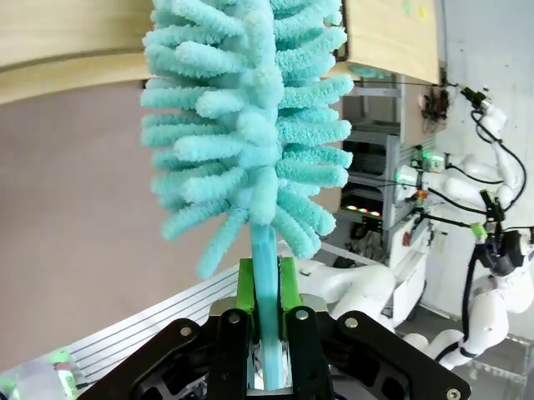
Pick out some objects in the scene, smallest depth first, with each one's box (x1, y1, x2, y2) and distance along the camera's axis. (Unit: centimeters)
wooden board: [0, 53, 150, 104], 21.2 cm
wooden board: [344, 0, 439, 83], 32.0 cm
metal rack: [337, 78, 435, 247], 182.0 cm

